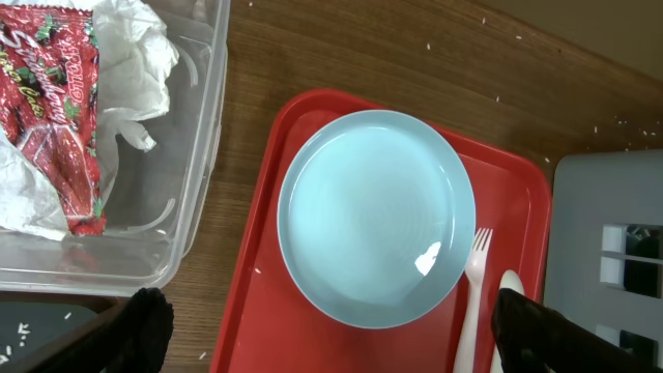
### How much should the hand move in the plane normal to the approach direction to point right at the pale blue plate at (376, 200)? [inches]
The in-plane displacement from the gripper axis to the pale blue plate at (376, 200) amounts to 1.6 inches to the right and 2.8 inches down.

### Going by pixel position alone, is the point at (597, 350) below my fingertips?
Yes.

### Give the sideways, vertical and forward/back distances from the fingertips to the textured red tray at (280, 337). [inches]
Relative to the jaws and in their own frame, the textured red tray is 1.7 inches to the left, 6.3 inches down and 4.8 inches forward.

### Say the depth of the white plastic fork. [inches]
Seen from the camera, the white plastic fork lies at a depth of 12.9 inches.

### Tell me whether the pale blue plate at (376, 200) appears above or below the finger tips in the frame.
The pale blue plate at (376, 200) appears above the finger tips in the frame.

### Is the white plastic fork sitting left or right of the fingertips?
Relative to the end effector, the white plastic fork falls on the right.

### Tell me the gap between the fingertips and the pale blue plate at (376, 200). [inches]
The straight-line distance between the gripper tips and the pale blue plate is 8.4 inches.

